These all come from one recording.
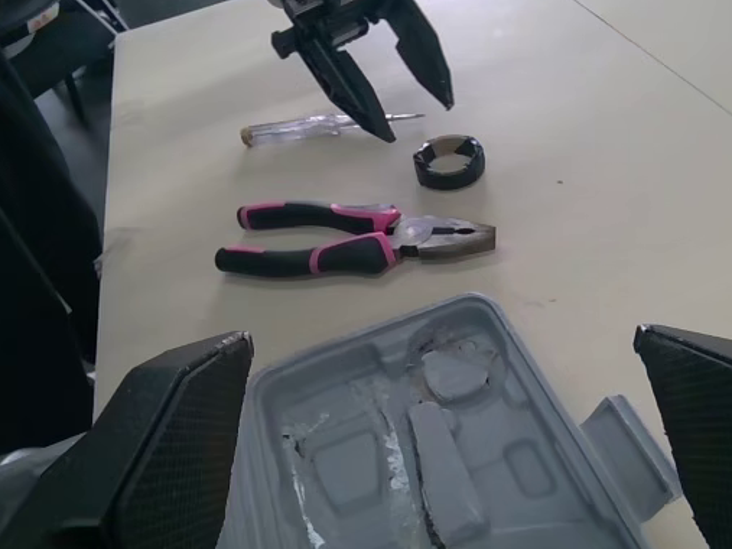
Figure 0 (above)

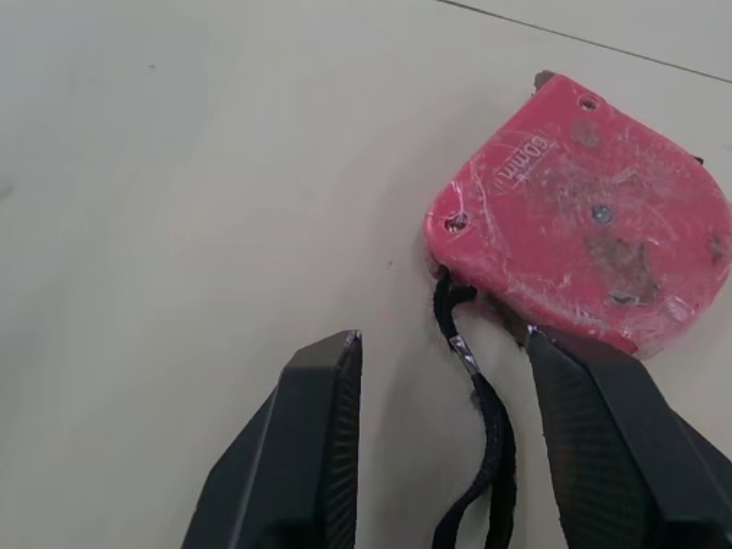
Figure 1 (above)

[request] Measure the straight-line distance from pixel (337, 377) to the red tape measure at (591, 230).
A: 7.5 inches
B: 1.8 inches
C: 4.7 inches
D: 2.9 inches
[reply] D
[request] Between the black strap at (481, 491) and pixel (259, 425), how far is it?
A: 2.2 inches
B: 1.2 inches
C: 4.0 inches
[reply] A
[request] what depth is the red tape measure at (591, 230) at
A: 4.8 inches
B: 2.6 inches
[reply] A
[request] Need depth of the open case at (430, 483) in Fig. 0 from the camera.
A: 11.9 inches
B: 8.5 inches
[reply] B
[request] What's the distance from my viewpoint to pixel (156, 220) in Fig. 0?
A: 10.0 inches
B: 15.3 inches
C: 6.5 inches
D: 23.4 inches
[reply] B
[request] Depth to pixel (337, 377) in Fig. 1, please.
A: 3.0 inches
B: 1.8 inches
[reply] A
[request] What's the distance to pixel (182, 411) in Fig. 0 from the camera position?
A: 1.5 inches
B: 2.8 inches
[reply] B
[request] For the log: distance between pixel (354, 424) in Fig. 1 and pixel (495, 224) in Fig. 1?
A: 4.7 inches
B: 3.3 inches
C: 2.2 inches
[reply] C
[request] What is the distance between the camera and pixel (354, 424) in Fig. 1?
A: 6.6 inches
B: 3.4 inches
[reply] B
